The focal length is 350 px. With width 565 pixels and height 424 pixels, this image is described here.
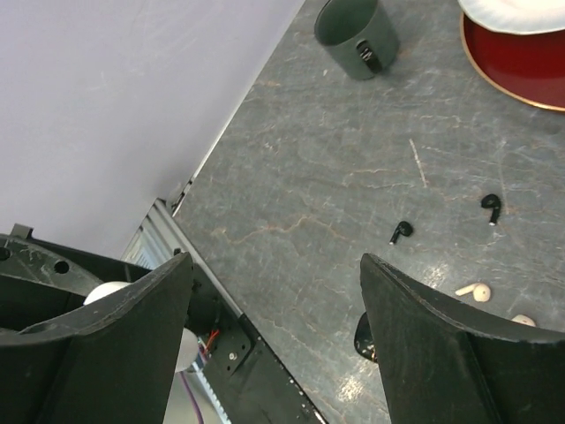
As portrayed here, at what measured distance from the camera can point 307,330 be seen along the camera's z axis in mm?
448

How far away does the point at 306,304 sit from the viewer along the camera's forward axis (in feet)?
1.507

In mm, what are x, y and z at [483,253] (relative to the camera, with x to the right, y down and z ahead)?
(208, 41, 352)

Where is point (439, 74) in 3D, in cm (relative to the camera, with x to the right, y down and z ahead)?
(20.1, -17.5, 43.4)

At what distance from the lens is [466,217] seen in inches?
14.58

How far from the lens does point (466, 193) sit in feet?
1.236

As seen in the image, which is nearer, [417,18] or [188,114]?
[417,18]

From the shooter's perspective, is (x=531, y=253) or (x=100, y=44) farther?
(x=100, y=44)

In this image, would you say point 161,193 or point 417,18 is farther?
point 161,193

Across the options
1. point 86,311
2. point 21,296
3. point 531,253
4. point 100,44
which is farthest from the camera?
point 100,44

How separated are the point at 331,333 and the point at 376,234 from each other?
0.442 ft

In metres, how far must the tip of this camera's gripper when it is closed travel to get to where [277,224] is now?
0.378

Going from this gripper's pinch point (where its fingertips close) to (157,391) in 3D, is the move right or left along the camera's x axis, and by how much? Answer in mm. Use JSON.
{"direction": "left", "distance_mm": 36}

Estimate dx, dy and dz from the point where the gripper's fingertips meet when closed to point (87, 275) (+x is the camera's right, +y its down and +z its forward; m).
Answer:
(-0.112, 0.016, 0.053)

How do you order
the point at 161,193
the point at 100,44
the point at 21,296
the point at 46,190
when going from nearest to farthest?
the point at 21,296
the point at 100,44
the point at 46,190
the point at 161,193

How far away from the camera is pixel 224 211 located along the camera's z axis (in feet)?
1.993

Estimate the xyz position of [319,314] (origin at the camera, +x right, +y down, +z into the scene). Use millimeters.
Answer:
(49, 131, 445)

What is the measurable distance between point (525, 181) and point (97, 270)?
0.395 meters

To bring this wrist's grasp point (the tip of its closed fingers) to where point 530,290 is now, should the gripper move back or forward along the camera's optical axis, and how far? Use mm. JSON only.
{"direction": "forward", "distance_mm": 171}

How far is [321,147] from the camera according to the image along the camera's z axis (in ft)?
1.693

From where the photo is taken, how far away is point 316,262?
46.8cm

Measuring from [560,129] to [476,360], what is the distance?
38.5 cm

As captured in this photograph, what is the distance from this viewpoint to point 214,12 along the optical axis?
621 millimetres

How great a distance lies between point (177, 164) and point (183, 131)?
2.94 inches

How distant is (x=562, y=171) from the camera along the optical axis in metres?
0.330

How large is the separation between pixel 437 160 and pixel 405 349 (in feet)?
1.176

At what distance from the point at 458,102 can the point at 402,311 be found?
0.392m
